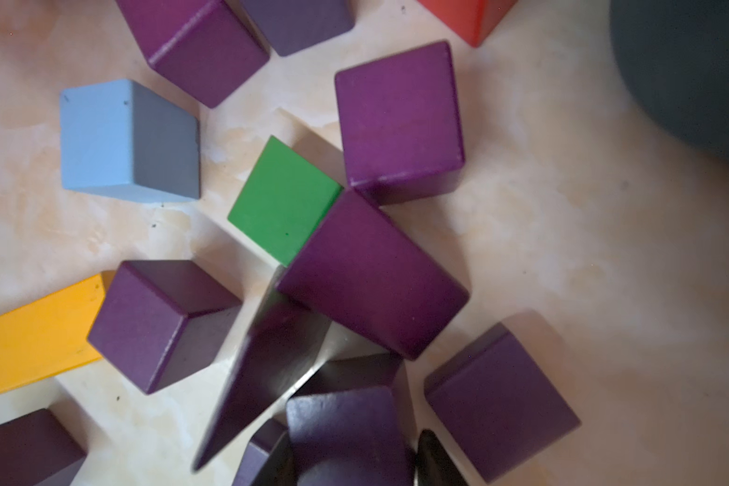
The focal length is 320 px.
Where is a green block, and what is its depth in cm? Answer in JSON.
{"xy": [287, 195], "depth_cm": 10.0}
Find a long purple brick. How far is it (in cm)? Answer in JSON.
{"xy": [499, 406], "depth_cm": 8.7}
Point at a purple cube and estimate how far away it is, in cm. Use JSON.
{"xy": [396, 94], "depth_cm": 7.7}
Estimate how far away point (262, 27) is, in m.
0.100
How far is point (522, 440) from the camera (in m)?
0.086
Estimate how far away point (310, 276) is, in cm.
7.4
